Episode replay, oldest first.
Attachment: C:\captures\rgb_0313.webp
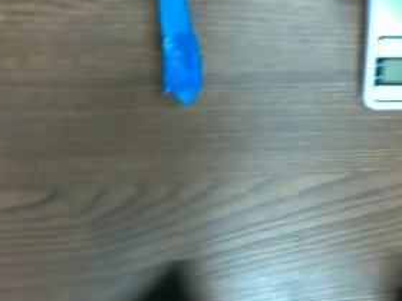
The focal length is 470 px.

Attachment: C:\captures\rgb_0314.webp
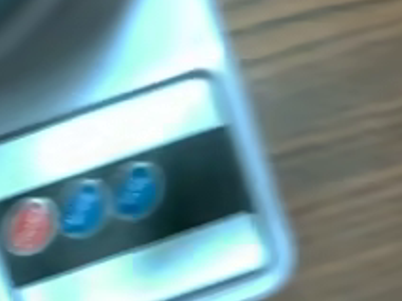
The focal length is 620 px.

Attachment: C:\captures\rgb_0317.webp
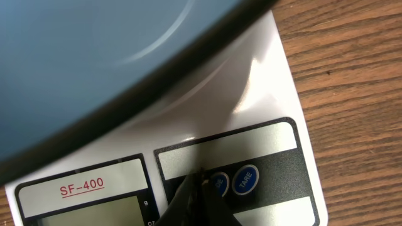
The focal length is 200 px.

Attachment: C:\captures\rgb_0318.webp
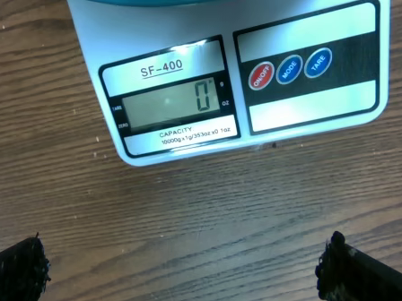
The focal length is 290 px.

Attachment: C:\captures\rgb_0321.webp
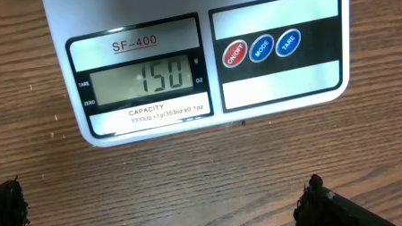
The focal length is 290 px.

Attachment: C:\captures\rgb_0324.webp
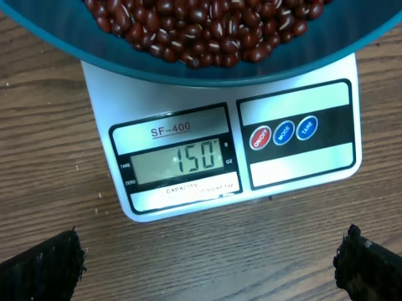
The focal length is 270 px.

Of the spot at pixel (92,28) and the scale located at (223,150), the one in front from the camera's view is the spot at pixel (92,28).
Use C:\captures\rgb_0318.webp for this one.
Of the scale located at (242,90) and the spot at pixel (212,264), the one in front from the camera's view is the scale located at (242,90).
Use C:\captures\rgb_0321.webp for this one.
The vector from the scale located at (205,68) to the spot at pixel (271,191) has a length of 95 mm.
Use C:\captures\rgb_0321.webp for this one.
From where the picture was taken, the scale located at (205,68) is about 154 mm away.
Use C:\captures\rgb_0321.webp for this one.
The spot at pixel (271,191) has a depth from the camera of 196 mm.
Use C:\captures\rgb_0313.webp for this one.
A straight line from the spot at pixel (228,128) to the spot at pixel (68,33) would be 145 mm long.
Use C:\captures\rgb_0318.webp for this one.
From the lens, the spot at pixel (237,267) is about 208 mm away.
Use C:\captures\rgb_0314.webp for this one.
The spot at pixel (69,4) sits 157 mm from the camera.
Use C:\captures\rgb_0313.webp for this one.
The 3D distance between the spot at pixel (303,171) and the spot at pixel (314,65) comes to 93 mm.
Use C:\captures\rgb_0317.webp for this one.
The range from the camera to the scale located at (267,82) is 97 mm.
